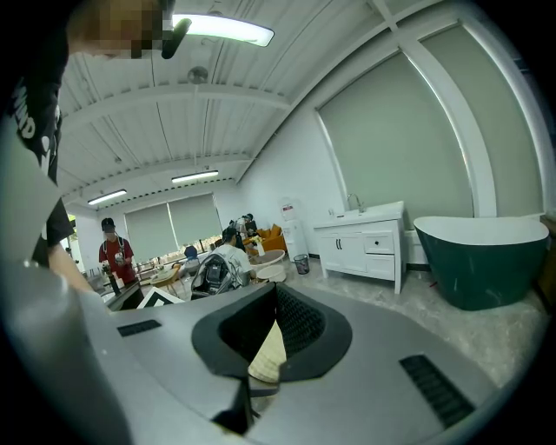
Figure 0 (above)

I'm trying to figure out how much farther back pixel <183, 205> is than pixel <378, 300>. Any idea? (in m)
roughly 2.74 m
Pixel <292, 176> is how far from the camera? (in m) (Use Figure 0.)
roughly 2.42 m
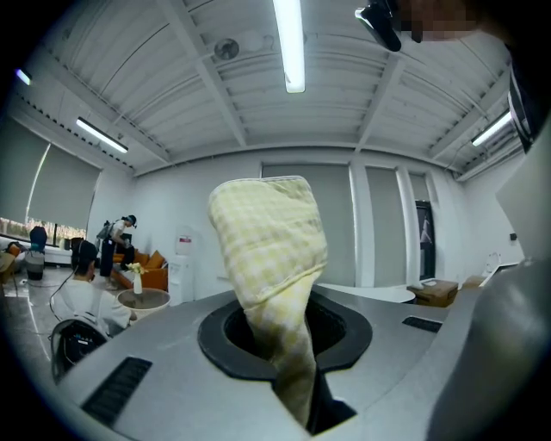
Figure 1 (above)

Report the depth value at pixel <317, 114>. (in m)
roughly 1.50 m
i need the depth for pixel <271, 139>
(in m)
roughly 1.91 m
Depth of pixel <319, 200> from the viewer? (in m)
roughly 1.99 m
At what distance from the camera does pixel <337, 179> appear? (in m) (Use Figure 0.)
roughly 1.73 m
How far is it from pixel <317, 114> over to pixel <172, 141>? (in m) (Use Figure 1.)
roughly 2.56 m
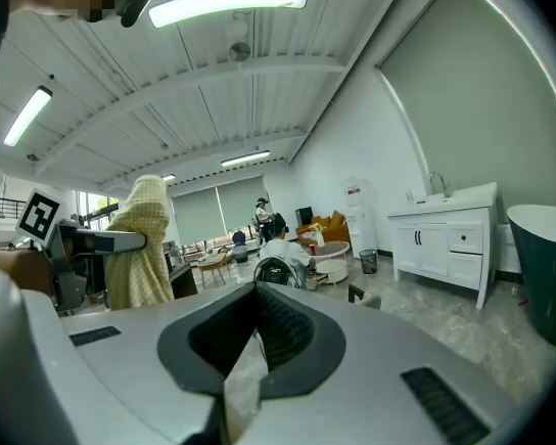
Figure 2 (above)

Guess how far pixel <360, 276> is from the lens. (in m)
roughly 1.91 m
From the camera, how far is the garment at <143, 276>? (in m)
roughly 0.17 m
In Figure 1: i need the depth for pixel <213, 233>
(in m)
roughly 1.91 m
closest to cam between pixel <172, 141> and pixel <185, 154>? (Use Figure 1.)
pixel <172, 141>
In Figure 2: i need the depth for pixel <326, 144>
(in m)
roughly 2.85 m
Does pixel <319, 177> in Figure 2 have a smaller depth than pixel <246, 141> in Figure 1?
no
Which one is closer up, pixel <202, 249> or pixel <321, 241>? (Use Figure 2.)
pixel <321, 241>
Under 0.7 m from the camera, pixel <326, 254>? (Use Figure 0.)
no
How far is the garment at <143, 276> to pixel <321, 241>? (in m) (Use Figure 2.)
roughly 2.13 m
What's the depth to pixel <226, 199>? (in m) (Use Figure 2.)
roughly 4.17 m
